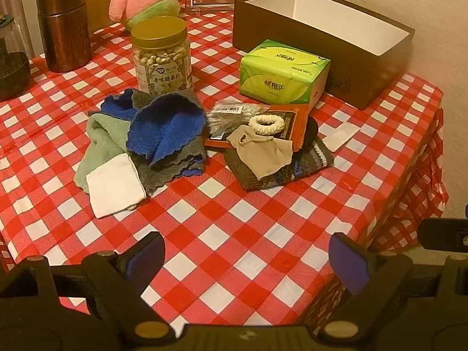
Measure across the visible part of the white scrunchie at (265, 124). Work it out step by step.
True size ~ 5.2 cm
Opposite edges: (248, 125), (284, 125)
Apparent size = 284 - 248 = 36 px
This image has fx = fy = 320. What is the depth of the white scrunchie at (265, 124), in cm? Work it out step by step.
Depth = focal length * true size / apparent size = 320 * 5.2 / 36 = 46.2 cm
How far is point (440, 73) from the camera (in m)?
0.664
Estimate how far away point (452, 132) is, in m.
0.713
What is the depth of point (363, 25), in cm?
71.1
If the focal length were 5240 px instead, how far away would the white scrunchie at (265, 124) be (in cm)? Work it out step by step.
Depth = focal length * true size / apparent size = 5240 * 5.2 / 36 = 756.9 cm
